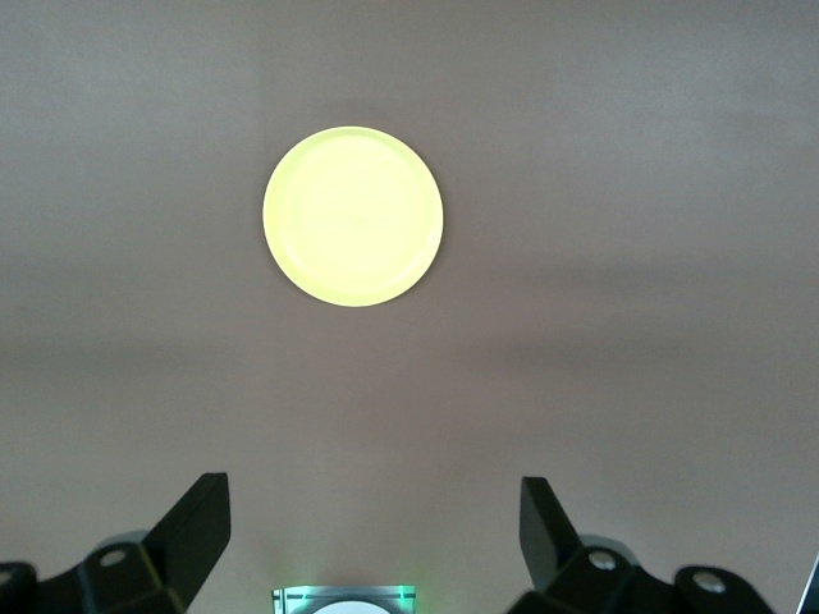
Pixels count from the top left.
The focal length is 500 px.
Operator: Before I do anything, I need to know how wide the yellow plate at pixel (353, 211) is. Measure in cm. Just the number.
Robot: 18.5
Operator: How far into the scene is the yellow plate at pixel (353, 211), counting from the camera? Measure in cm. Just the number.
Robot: 52.4
